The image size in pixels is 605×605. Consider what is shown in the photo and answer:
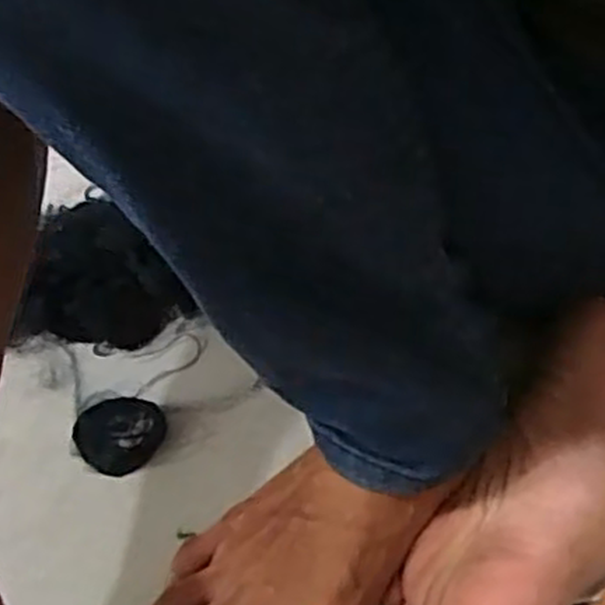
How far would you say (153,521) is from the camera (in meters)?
0.437

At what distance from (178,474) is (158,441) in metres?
0.024

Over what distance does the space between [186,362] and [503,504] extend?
0.229 m

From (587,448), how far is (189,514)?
0.655 feet

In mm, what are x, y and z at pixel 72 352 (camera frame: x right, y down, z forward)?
(-149, 31, 540)

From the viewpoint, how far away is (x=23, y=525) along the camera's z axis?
1.434ft

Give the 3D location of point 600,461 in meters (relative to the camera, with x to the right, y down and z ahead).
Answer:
(0.129, 0.068, 0.368)

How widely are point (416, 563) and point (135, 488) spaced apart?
0.165 meters

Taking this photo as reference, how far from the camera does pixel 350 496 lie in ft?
1.215

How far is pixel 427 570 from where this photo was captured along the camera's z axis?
1.187 ft

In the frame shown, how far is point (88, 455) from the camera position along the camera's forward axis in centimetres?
45.6

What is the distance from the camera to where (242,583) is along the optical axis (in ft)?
1.211

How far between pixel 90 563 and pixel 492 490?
0.200m

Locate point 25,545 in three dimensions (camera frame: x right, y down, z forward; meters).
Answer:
(-0.140, 0.123, 0.428)

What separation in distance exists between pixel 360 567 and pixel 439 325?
107mm

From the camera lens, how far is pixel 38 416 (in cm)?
50.2

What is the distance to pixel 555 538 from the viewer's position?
34.1cm

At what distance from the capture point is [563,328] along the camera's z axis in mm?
399
